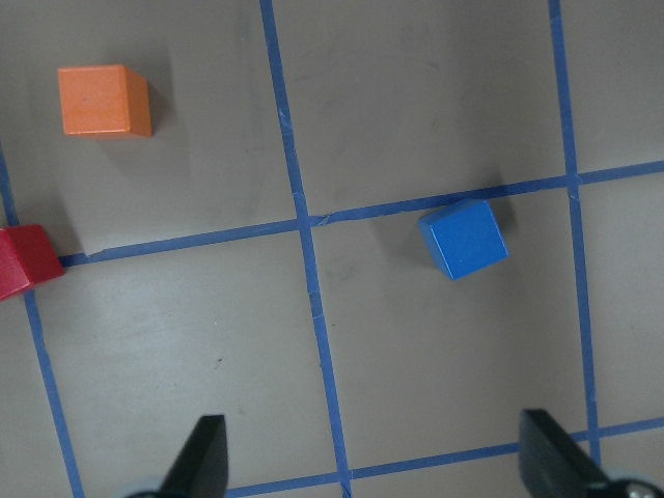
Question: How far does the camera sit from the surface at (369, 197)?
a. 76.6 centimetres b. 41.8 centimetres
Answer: b

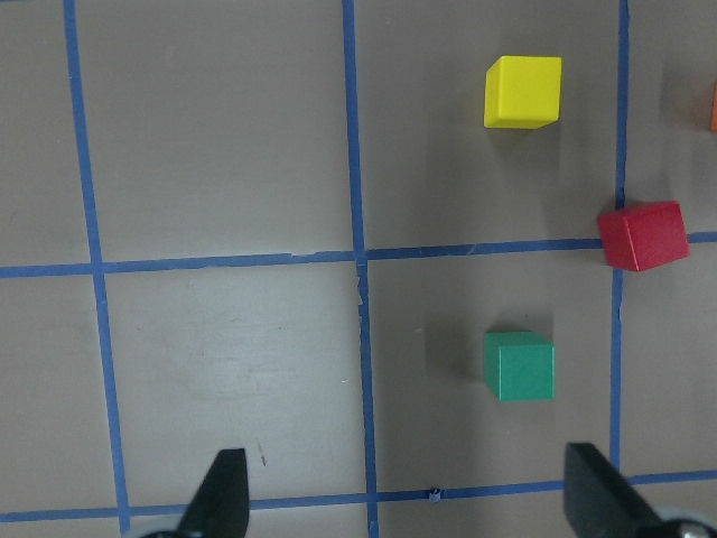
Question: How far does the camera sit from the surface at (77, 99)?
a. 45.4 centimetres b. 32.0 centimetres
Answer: a

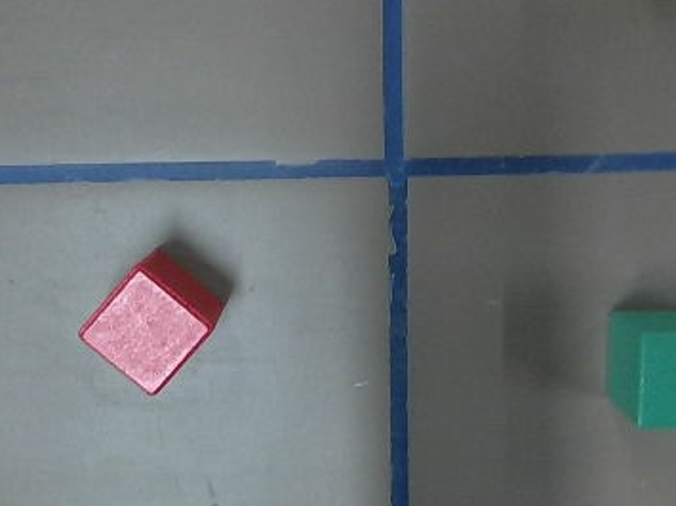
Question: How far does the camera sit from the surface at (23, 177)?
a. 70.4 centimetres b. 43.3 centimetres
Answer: b

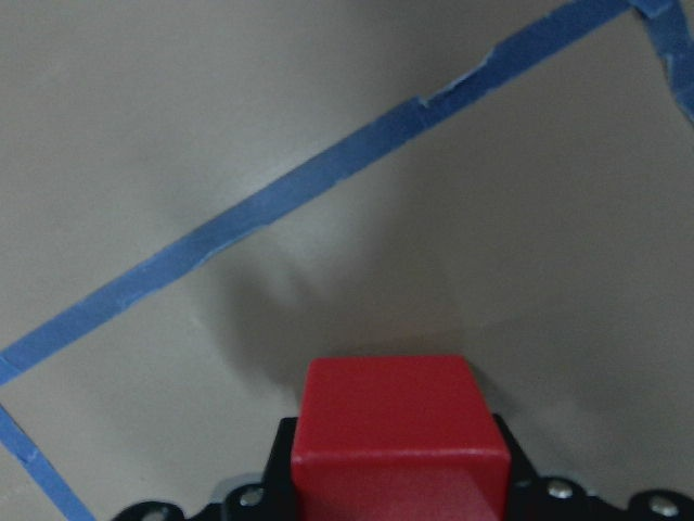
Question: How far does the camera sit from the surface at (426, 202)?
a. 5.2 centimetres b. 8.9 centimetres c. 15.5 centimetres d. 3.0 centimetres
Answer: c

